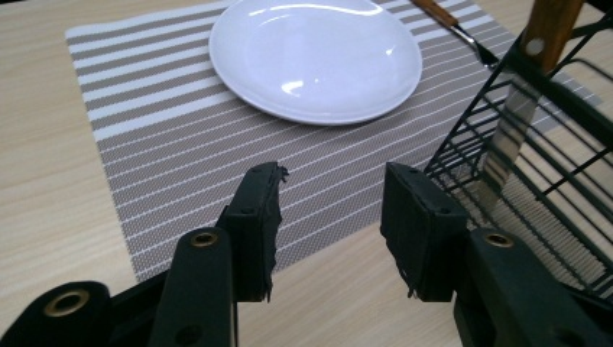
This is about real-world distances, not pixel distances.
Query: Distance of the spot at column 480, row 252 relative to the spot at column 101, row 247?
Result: Around 21.5 centimeters.
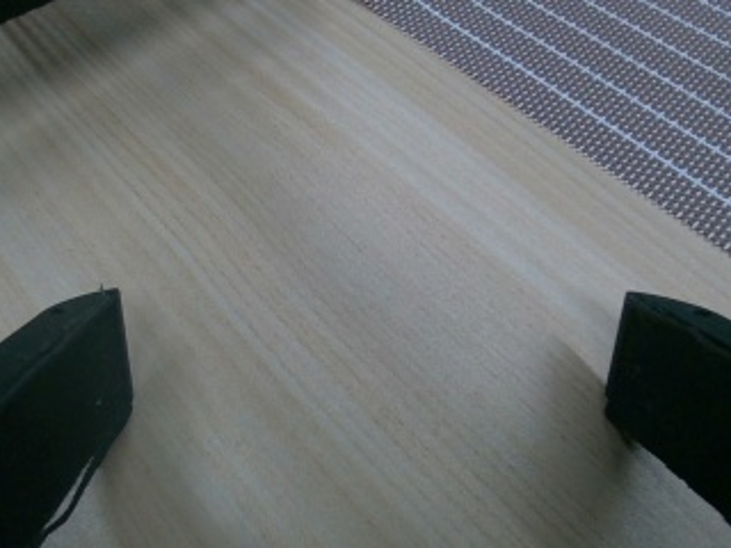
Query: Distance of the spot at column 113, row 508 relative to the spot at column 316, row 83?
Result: Around 12.2 centimeters.
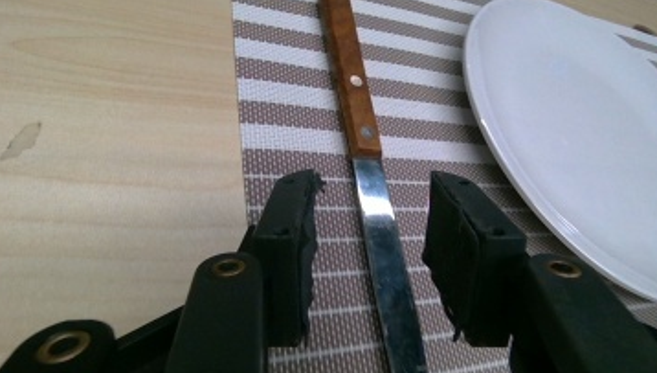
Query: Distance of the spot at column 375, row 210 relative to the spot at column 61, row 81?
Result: Around 12.1 centimeters.
